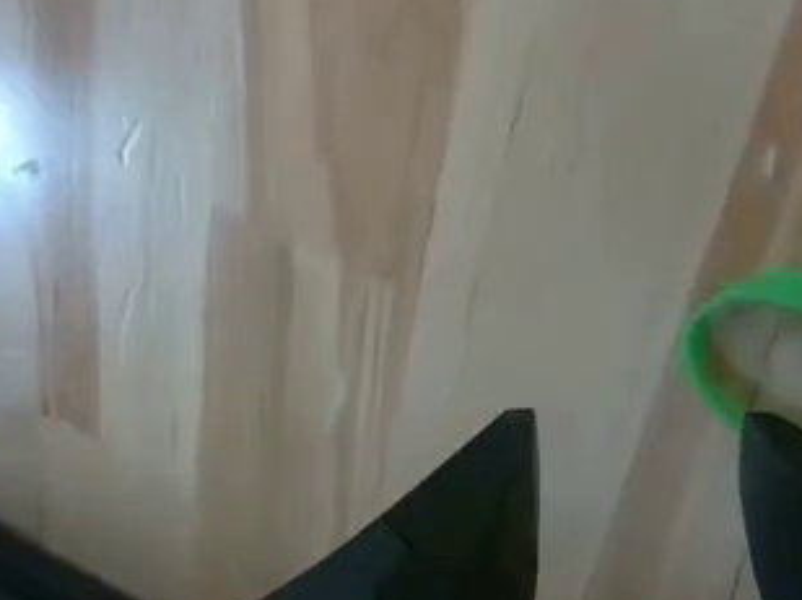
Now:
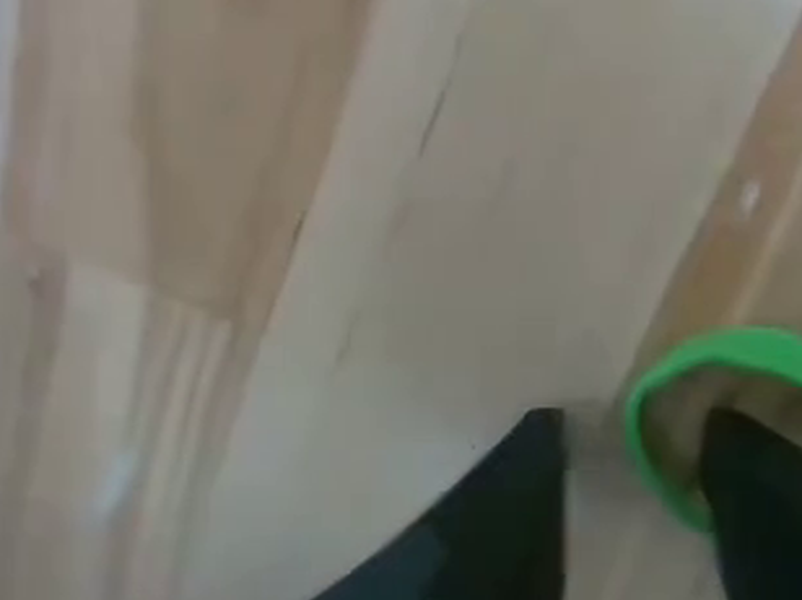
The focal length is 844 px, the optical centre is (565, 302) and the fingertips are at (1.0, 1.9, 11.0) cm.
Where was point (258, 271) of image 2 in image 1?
[407, 246]
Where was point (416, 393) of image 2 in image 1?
[524, 328]
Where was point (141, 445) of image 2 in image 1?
[350, 371]
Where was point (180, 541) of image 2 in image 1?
[380, 437]
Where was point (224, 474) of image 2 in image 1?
[405, 391]
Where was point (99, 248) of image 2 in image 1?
[309, 231]
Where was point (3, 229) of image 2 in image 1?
[252, 222]
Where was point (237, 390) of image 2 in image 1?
[406, 332]
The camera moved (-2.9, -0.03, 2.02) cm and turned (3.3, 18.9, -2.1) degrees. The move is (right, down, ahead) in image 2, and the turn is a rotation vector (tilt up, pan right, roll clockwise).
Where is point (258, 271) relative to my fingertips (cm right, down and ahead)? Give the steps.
In image 1: (407, 246)
Lens distortion: small
Corrected for the turn = (407, 246) rotated by (-3.3, -18.9, 2.1) degrees = (90, 279)
Shift in x = 90 - 258 = -168 px
Pixels from centre = 90 - 565 = -475 px
Depth = (focal length · move right - pixels from centre · move ahead) / shift = (844 · (-2.9) - (-475) · 2.02) / (-168) = (-2447.6 - (-959.5)) / (-168) = -1488.1 / (-168) = 8.9 cm
Right of the camera = (x - centre x) · depth / focal length = (258 - 565) · 8.9 / 844 = -3.2 cm
Down from the camera = (y - centre y) · depth / focal length = (271 - 302) · 8.9 / 844 = -0.3 cm
Offset = (right, down, depth) - fingertips = (-3.2, -0.3, 8.9) - (1.0, 1.9, 11.0) = (-4.2, -2.2, -2.1) cm
Between the fingers? no
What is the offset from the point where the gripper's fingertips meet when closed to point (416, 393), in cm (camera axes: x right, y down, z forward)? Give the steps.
In image 1: (524, 328)
Lens distortion: small
Corrected for the turn = (524, 328) rotated by (-3.3, -18.9, 2.1) degrees = (227, 374)
Shift in x = 227 - 416 = -189 px
Pixels from centre = 227 - 565 = -338 px
Depth = (focal length · move right - pixels from centre · move ahead) / shift = (844 · (-2.9) - (-338) · 2.02) / (-189) = (-2447.6 - (-682.76)) / (-189) = -1764.84 / (-189) = 9.3 cm
Right of the camera = (x - centre x) · depth / focal length = (416 - 565) · 9.3 / 844 = -1.6 cm
Down from the camera = (y - centre y) · depth / focal length = (393 - 302) · 9.3 / 844 = 1.0 cm
Offset = (right, down, depth) - fingertips = (-1.6, 1.0, 9.3) - (1.0, 1.9, 11.0) = (-2.6, -0.9, -1.7) cm
Between the fingers? maybe
